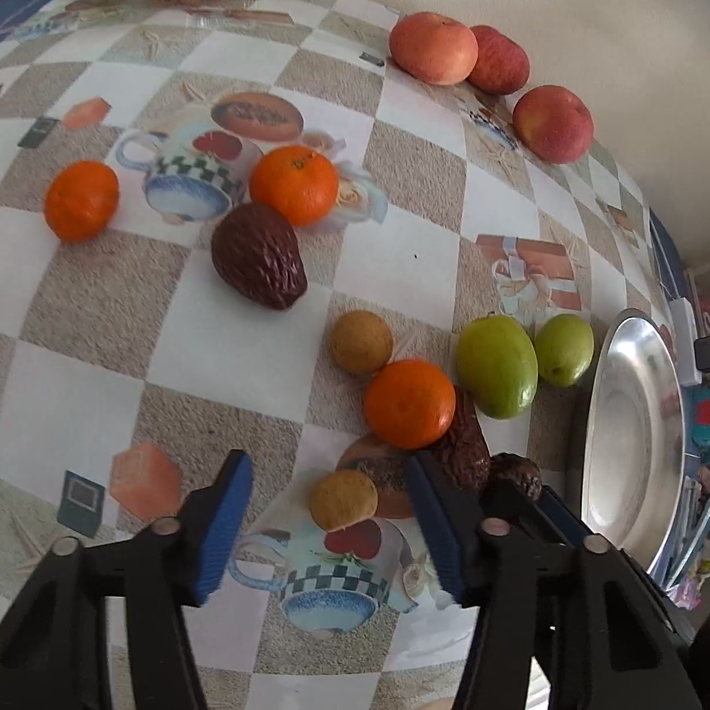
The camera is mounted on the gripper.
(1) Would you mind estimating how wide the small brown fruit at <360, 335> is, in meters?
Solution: around 0.025 m
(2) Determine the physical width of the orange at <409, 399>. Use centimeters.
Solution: around 3.6 cm
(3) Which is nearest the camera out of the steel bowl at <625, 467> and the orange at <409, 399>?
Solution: the orange
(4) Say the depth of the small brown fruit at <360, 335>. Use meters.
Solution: around 0.136 m
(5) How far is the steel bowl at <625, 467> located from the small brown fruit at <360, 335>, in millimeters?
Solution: around 273 mm
